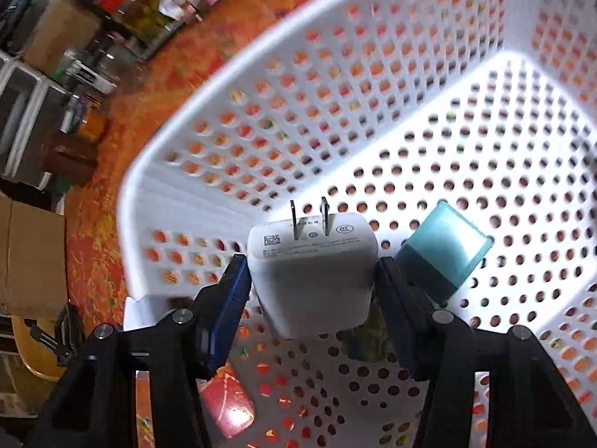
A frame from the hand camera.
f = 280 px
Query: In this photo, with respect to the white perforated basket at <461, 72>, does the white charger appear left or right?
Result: left
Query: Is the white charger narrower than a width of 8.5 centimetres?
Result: Yes.
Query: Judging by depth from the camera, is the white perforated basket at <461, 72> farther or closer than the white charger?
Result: farther
